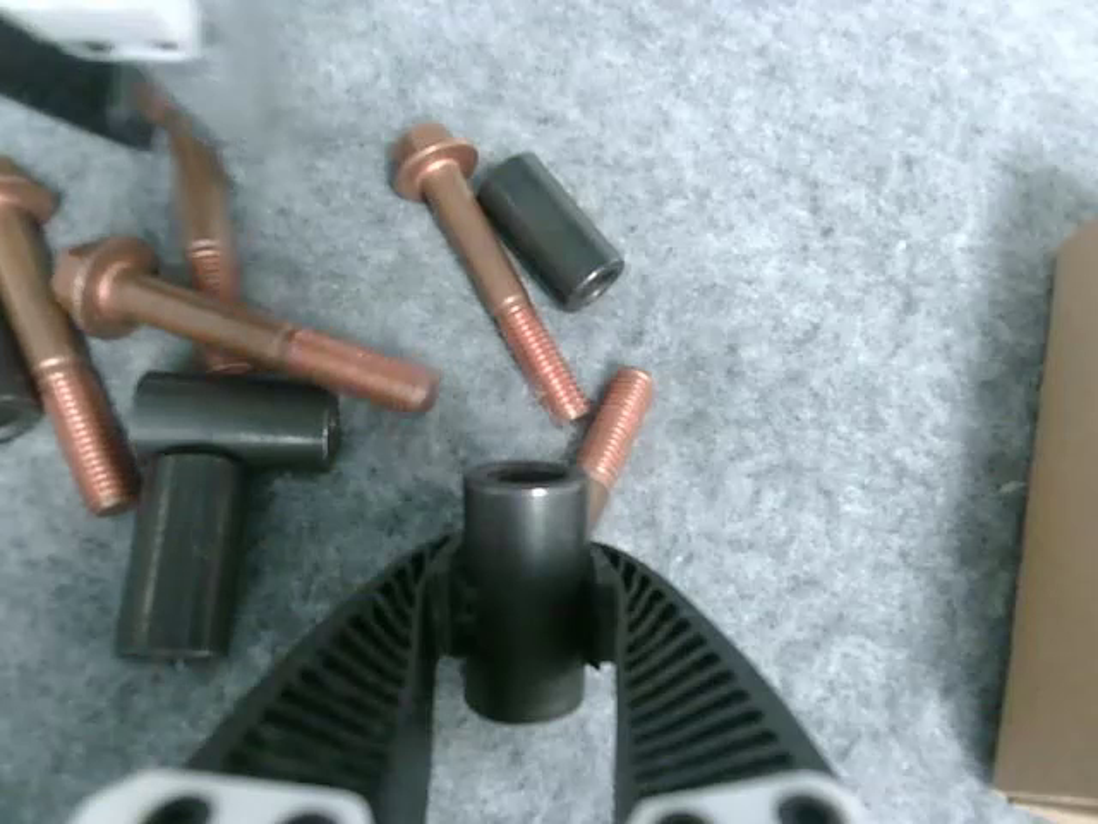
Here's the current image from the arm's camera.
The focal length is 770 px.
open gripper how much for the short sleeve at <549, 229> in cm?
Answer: 1.8 cm
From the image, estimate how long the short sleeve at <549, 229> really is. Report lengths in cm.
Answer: 3.7 cm
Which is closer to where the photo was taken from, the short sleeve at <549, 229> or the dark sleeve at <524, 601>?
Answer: The dark sleeve
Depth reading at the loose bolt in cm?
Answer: 16.7 cm
